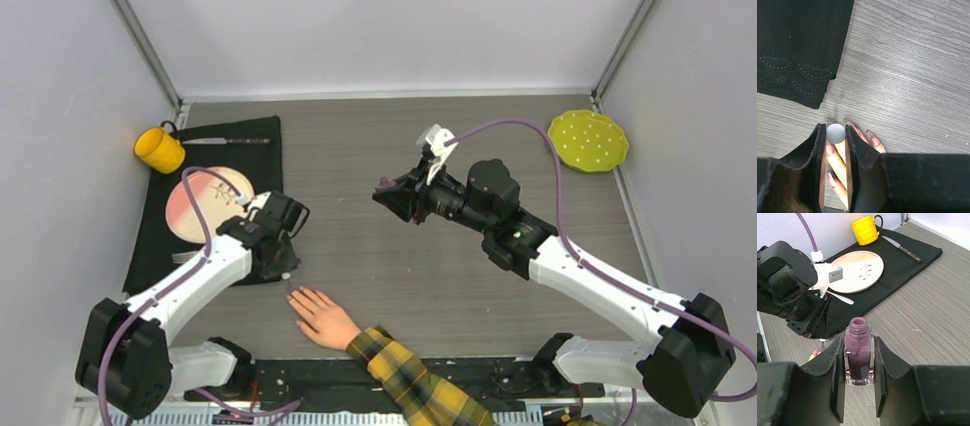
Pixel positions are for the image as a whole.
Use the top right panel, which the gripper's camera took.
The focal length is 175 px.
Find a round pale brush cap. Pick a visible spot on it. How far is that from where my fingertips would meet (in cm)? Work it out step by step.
Where the fingertips would meet: pixel (835, 128), depth ≈ 14.9 cm
Round pale brush cap: pixel (835, 133), depth ≈ 15.4 cm
Ahead = object depth − fingertip depth = 15.4 − 14.9 = 0.5 cm
Right of the fingertips ≈ 0.0 cm
Down from the fingertips ≈ 0.5 cm
Total distance = √(ahead² + right² + down²) = √(0.5² + 0.0² + 0.5²) = 0.7 cm
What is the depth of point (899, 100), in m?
0.195
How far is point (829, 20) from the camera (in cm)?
14.8
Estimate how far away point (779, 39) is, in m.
0.153
